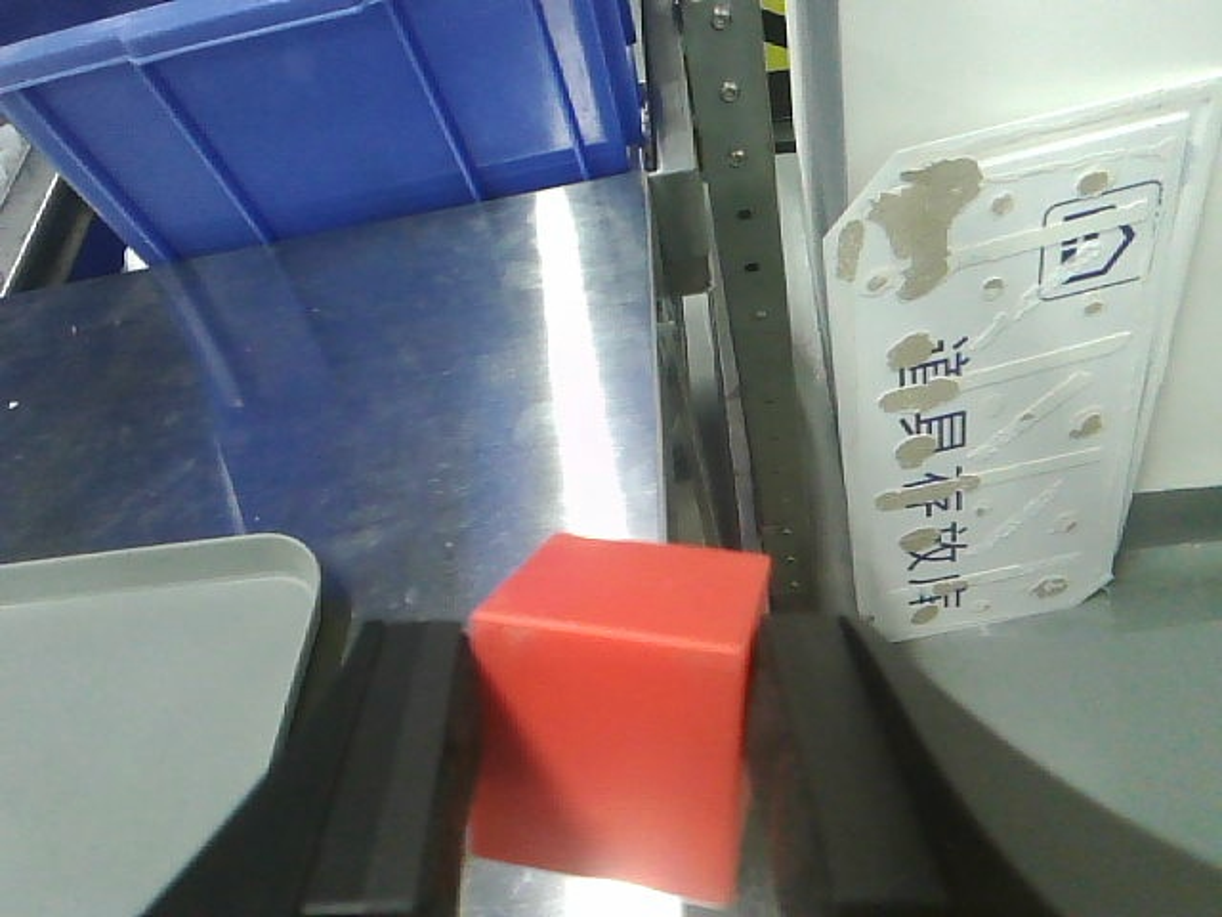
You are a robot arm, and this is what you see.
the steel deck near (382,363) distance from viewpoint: 461 millimeters
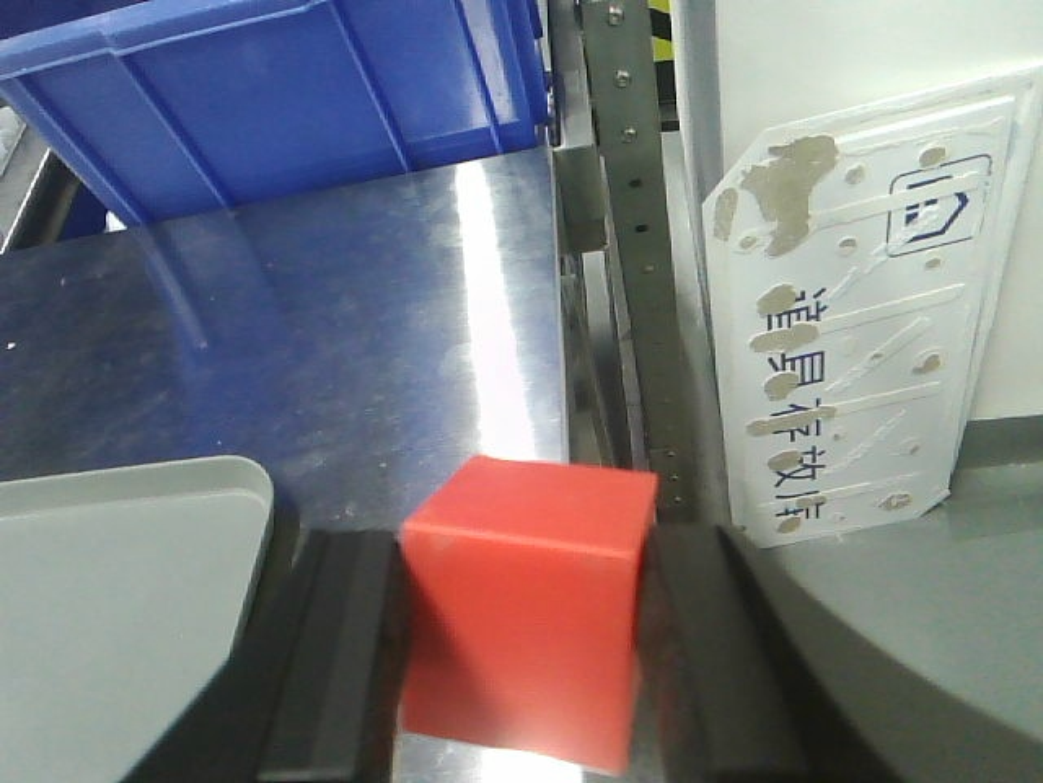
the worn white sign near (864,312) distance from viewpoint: 878 millimeters
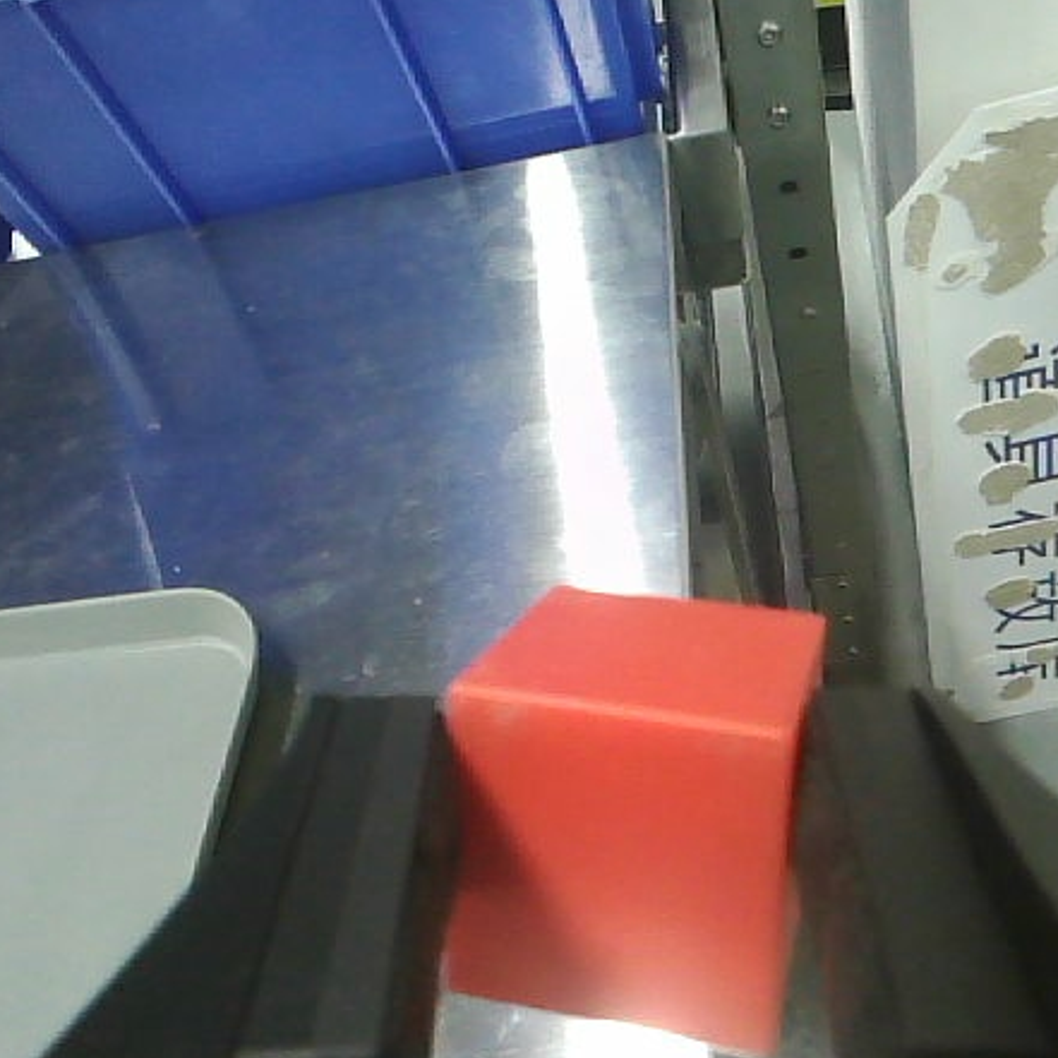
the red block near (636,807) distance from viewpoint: 112 millimeters
